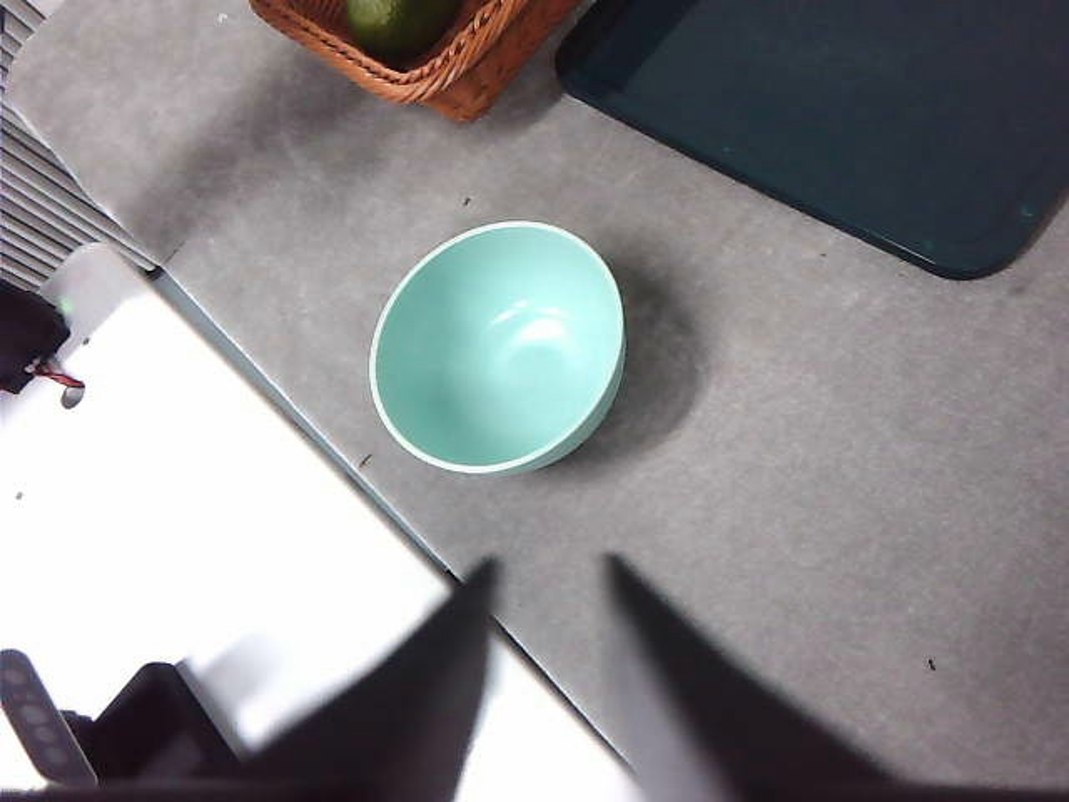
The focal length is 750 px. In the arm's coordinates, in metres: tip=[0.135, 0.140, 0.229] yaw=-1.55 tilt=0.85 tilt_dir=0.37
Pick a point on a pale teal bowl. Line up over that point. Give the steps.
Pale teal bowl: pixel (498, 338)
Where the gripper would land: (735, 672)
Offset right in the image ≈ -0.104 m
Offset up in the image ≈ 0.163 m
Image right, in the arm's axes = (cos(yaw), sin(yaw)) = (cos(-1.55), sin(-1.55)) = (0.021, -1.000)
Image up, in the arm's axes = (-sin(yaw), cos(yaw)) = (1.000, 0.021)
Move = offset right · image right + offset up · image up = -0.104 · (0.021, -1.000) + 0.163 · (1.000, 0.021) = (0.161, 0.107) m
New position = tip + move = (0.135, 0.140) + (0.161, 0.107) = (0.296, 0.247) m
Length of the move = √(0.161² + 0.107²) = 0.193 m
Lined up already (within 0.02 m)? 0.193 ≥ 0.02, so no
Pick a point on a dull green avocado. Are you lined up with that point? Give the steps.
Dull green avocado: pixel (391, 29)
Where the gripper would land: (735, 672)
Offset right in the image ≈ -0.165 m
Offset up in the image ≈ 0.368 m
Image right, in the arm's axes = (cos(yaw), sin(yaw)) = (cos(-1.55), sin(-1.55)) = (0.021, -1.000)
Image up, in the arm's axes = (-sin(yaw), cos(yaw)) = (1.000, 0.021)
Move = offset right · image right + offset up · image up = -0.165 · (0.021, -1.000) + 0.368 · (1.000, 0.021) = (0.365, 0.173) m
New position = tip + move = (0.135, 0.140) + (0.365, 0.173) = (0.500, 0.313) m
Length of the move = √(0.365² + 0.173²) = 0.404 m
Lined up (within 0.02 m)? 0.404 ≥ 0.02, so no
